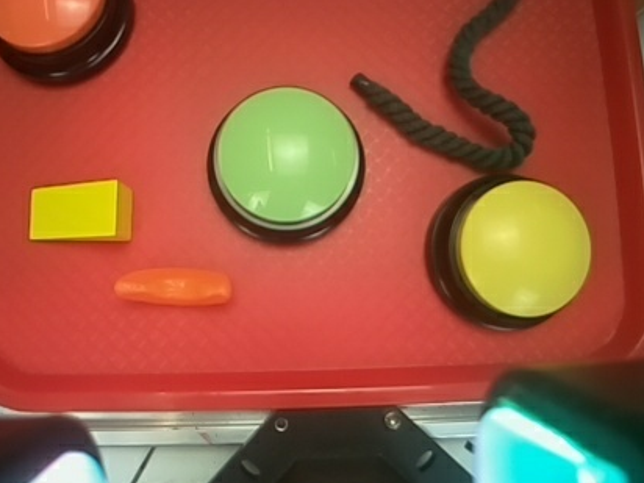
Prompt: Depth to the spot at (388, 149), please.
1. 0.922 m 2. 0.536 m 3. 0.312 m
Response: 3.

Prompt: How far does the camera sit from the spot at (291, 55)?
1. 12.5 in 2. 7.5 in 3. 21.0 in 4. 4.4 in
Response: 1.

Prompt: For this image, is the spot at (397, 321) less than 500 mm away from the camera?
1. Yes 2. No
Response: 1.

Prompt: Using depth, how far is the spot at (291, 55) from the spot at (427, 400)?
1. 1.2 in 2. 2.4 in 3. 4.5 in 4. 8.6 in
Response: 4.

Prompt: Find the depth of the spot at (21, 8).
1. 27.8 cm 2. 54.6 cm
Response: 1.

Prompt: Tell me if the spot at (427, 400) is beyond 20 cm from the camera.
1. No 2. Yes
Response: 2.

